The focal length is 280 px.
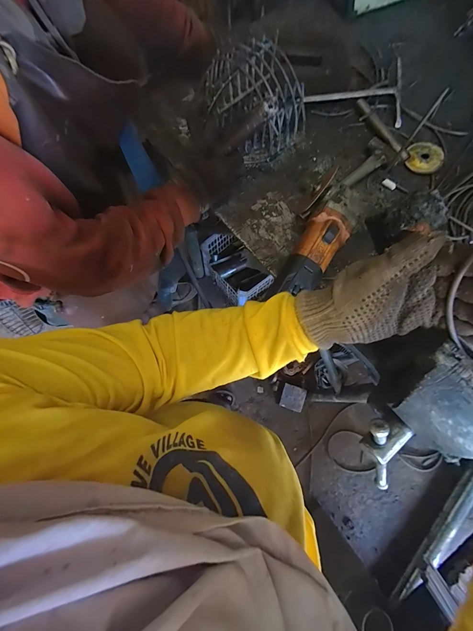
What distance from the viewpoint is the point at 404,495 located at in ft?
3.94

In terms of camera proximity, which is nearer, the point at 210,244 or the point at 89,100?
the point at 89,100

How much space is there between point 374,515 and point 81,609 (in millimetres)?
1432

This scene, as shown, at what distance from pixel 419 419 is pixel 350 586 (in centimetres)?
99.3

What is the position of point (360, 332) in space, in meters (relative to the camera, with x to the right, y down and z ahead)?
(0.119, 0.017, 0.271)

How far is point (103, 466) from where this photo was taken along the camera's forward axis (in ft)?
0.60

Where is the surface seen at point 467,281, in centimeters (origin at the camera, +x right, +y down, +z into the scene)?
(19.0, -2.8, 23.3)

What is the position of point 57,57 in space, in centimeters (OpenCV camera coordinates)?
(-17.1, -24.6, 27.0)

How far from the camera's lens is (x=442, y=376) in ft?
0.87

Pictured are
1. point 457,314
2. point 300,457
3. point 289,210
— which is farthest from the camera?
point 300,457

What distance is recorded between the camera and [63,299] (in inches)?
18.67

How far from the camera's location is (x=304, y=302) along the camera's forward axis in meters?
0.28

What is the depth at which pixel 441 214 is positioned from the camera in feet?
1.39

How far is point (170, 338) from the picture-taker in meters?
0.32

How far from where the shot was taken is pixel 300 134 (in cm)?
59.0

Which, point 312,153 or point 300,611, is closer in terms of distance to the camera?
point 300,611

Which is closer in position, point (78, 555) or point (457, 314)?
point (78, 555)

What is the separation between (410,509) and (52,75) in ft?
5.42

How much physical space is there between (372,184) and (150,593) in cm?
66.7

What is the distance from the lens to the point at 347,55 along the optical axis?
62.8 cm

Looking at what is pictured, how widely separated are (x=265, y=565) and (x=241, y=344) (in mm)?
185

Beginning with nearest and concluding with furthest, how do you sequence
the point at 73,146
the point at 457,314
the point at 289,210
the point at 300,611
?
the point at 300,611 → the point at 457,314 → the point at 73,146 → the point at 289,210

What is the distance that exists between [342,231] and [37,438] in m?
0.46
